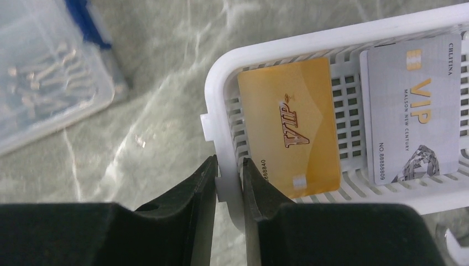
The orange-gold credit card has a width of 5.1 cm.
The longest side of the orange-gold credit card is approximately 7.8 cm.
